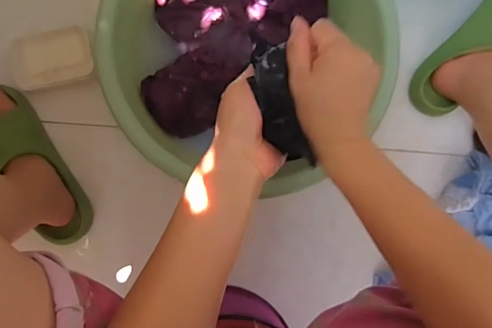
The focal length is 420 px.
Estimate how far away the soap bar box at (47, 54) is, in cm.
65.6
